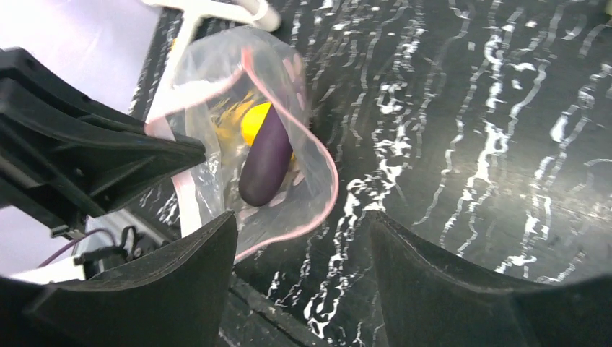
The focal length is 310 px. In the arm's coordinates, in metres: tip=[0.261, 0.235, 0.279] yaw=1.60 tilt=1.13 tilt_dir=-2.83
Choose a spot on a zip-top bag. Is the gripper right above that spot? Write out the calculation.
Zip-top bag: pixel (216, 87)
Where the gripper would land: (414, 225)
Offset right in the picture ≈ -0.058 m
Offset up in the picture ≈ 0.080 m
Picture right, in the arm's axes = (cos(yaw), sin(yaw)) = (cos(1.60), sin(1.60)) = (-0.029, 1.000)
Picture up, in the arm's axes = (-sin(yaw), cos(yaw)) = (-1.000, -0.029)
Move = offset right × picture right + offset up × picture up = -0.058 × (-0.029, 1.000) + 0.080 × (-1.000, -0.029) = (-0.078, -0.060) m
Goal = tip + move = (0.261, 0.235) + (-0.078, -0.060) = (0.183, 0.175) m
Length of the move = √((-0.078)² + (-0.060)²) = 0.098 m
Lined up (within 0.02 m)? 0.098 ≥ 0.02, so no
